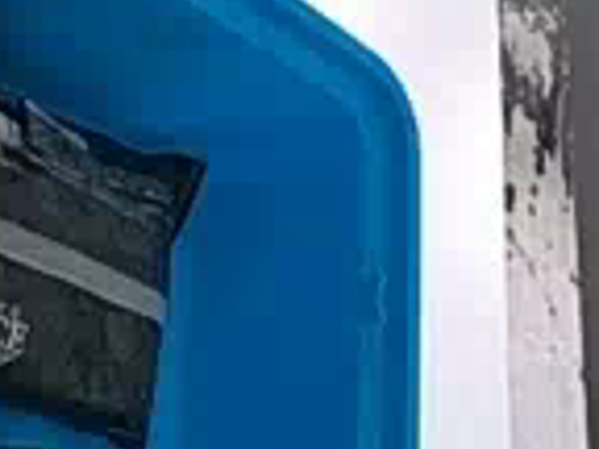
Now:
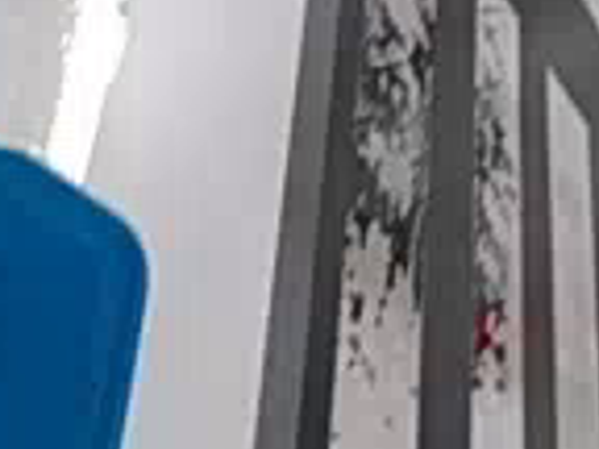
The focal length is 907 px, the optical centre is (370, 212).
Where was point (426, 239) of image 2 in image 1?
[571, 119]
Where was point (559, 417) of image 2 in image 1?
out of view
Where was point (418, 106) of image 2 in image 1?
out of view
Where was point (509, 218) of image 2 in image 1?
out of view
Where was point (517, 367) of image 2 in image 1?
out of view
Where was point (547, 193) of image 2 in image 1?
out of view
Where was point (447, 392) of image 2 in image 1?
out of view
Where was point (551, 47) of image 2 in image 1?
out of view
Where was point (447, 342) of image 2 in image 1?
out of view
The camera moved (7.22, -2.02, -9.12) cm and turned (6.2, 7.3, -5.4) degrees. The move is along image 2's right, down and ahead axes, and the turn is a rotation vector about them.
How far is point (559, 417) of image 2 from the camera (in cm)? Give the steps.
Match in image 1: out of view, so can't triangulate
Depth by eye ~ 331.8 cm
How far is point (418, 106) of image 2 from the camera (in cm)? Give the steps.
Match in image 1: out of view, so can't triangulate
Depth by eye ~ 268.9 cm
